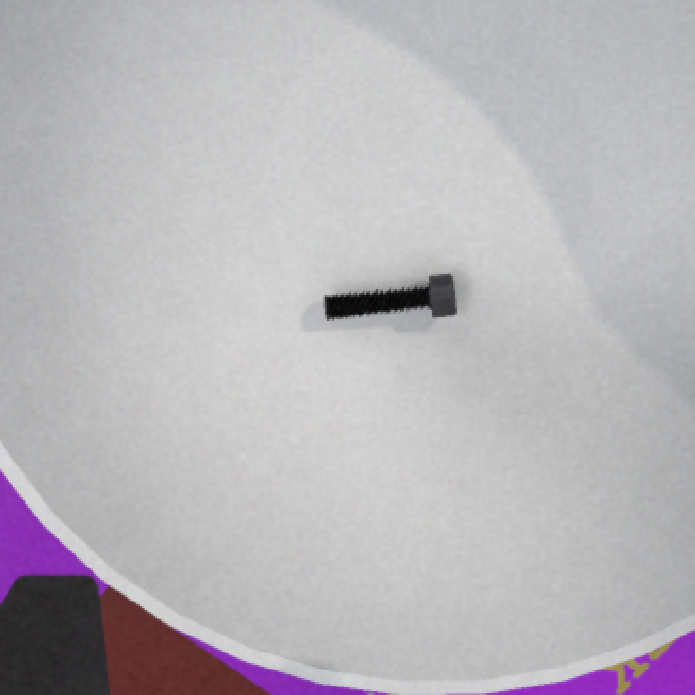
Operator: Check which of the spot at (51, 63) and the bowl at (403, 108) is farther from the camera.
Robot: The bowl at (403, 108)
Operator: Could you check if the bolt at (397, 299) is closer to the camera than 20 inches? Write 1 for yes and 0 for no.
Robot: 1
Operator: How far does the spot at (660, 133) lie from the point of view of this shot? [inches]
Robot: 8.6 inches
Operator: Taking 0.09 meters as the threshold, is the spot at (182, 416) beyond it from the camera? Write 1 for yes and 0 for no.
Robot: 1
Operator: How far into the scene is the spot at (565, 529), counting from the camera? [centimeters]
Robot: 22.3 centimeters
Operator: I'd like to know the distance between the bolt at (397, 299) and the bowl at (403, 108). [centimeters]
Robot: 4.1 centimeters
